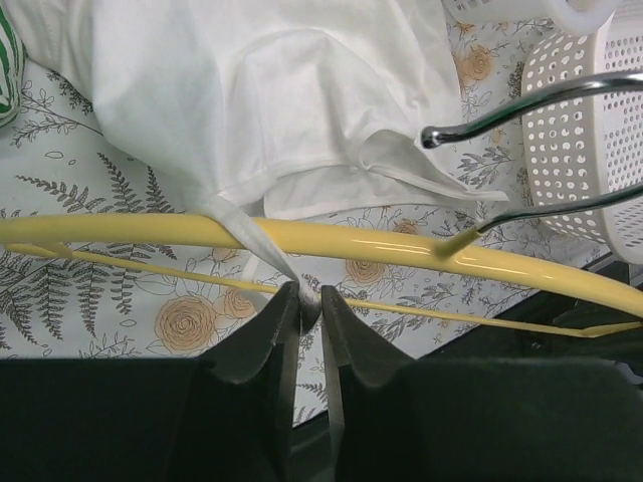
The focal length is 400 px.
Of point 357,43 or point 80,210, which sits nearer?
point 80,210

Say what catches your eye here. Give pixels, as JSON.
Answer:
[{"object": "yellow hanger", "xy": [402, 251]}]

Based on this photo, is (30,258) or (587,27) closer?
(30,258)

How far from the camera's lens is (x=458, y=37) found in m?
0.338

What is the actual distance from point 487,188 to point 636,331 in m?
0.202

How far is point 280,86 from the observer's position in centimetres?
25.0

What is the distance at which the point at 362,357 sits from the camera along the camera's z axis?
0.254 ft

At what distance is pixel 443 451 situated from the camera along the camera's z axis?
0.092ft

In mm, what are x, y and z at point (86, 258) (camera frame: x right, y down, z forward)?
(-129, 8, 223)

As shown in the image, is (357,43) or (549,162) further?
(549,162)

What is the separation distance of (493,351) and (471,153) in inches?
8.07

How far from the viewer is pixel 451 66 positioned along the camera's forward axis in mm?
311

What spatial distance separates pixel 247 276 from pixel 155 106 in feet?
0.415

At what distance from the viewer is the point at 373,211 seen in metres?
0.321

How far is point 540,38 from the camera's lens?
38.0cm

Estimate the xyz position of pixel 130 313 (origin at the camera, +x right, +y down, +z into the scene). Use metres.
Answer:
(-0.117, 0.044, 0.250)

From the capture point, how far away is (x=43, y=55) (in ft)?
0.684

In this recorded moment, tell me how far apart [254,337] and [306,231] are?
5.1 cm
